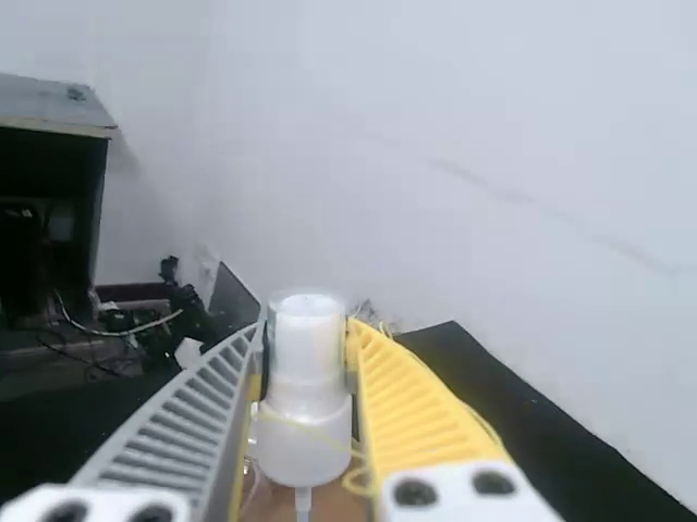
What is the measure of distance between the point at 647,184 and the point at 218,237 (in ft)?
3.147

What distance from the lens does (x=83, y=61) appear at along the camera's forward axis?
1.135 meters

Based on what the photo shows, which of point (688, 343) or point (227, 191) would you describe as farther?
point (227, 191)

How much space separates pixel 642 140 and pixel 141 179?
3.754 feet

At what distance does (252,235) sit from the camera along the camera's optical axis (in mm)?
1097

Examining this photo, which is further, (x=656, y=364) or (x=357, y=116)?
(x=357, y=116)

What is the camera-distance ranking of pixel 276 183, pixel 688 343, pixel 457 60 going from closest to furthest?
pixel 688 343 → pixel 457 60 → pixel 276 183

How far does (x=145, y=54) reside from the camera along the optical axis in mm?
1167

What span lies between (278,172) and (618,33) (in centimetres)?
65.0

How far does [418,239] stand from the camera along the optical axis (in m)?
0.710

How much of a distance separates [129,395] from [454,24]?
0.579m

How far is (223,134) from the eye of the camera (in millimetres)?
1171

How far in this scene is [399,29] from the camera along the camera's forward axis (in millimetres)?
714

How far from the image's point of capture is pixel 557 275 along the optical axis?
548 millimetres

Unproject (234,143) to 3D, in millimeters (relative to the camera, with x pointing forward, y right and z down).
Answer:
(1130, -231, -251)

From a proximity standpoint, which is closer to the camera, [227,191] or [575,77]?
[575,77]

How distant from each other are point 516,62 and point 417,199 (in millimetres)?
217

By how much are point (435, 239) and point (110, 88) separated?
910 millimetres

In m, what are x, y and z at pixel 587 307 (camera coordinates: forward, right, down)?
(0.523, 0.264, 0.057)

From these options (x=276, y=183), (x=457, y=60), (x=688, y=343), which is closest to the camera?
(x=688, y=343)

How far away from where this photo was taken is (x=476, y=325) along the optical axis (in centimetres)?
63.6

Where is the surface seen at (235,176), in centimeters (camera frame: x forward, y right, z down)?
(114.1, -23.1, -17.6)

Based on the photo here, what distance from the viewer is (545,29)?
542 mm
